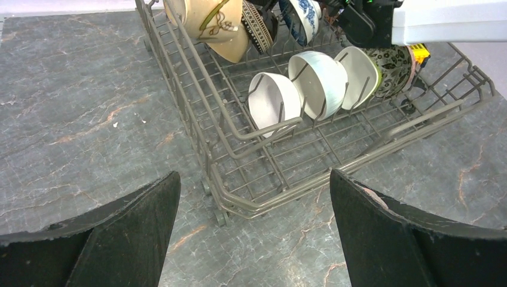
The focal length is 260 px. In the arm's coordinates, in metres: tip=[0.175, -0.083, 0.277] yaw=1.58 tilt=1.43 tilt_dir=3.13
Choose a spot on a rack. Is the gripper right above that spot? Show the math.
Rack: at (287, 191)
Where the gripper would land: (228, 252)
Error right in the image ≈ 0.051 m
Error up in the image ≈ 0.039 m
Image right, in the arm's axes = (cos(yaw), sin(yaw)) = (cos(1.58), sin(1.58)) = (-0.009, 1.000)
Image up, in the arm's axes = (-sin(yaw), cos(yaw)) = (-1.000, -0.009)
Move = error right * image right + error up * image up = 0.051 * (-0.009, 1.000) + 0.039 * (-1.000, -0.009) = (-0.039, 0.051) m
Goal = tip + move = (0.175, -0.083) + (-0.039, 0.051) = (0.136, -0.032) m
Distance to move = sqrt((-0.039)^2 + 0.051^2) = 0.064 m
Lined up (within 0.02 m)? 0.064 >= 0.02, so no
